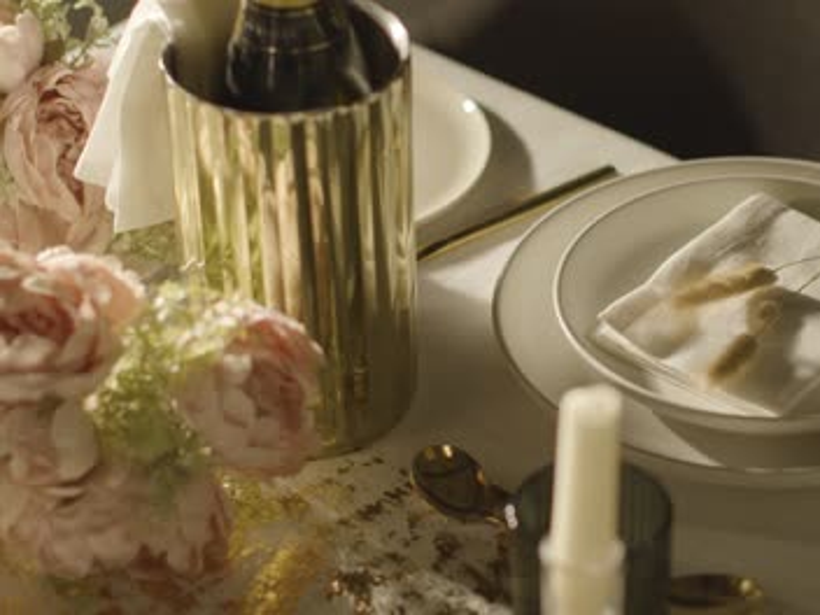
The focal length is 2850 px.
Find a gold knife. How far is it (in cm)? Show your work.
Pixel: (518, 213)
Opposite edges: (418, 257), (613, 168)
Span in the image = √((613 - 418)² + (257 - 168)²) = 214 px
True span ≈ 12.2 cm
Depth = focal length × true span / span in the image = 2850 × 12.2 / 214 = 162.5 cm
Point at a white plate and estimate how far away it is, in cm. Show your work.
Pixel: (644, 425)
Opposite edges: (527, 238), (811, 485)
Span in the image = √((811 - 527)² + (485 - 238)²) = 376 px
True span ≈ 18.9 cm
Depth = focal length × true span / span in the image = 2850 × 18.9 / 376 = 143.3 cm
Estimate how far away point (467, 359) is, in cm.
150.9
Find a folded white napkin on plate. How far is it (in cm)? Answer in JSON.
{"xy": [741, 317], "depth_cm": 148.0}
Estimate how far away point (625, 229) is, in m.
1.56
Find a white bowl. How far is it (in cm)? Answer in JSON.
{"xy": [667, 234], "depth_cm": 157.0}
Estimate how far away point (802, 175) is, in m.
1.60
